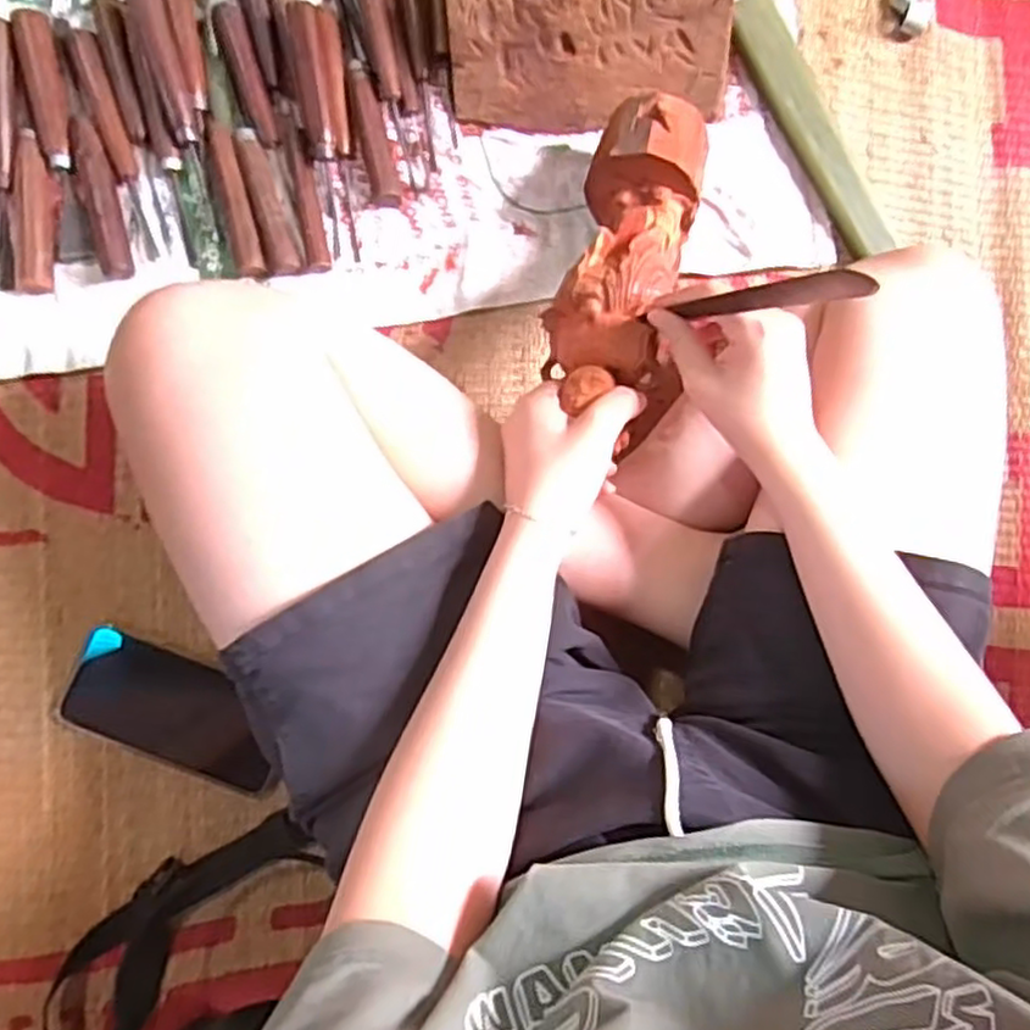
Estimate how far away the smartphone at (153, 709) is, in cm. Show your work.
Opposite edges: (63, 696), (274, 780)
True size parallel to the image plane: about 16.7 cm
Size in pixels = sqrt((274 - 63)^2 + (780 - 696)^2) = 227 px
Focal length: about 830 px
Depth = focal length * true size / size in pixels = 830 * 16.7 / 227 = 61.1 cm
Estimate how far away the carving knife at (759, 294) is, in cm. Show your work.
Opposite edges: (666, 309), (875, 279)
True size parallel to the image plane: about 10.7 cm
Size in pixels = sqrt((875 - 666)^2 + (309 - 279)^2) = 211 px
Depth = focal length * true size / size in pixels = 830 * 10.7 / 211 = 42.1 cm
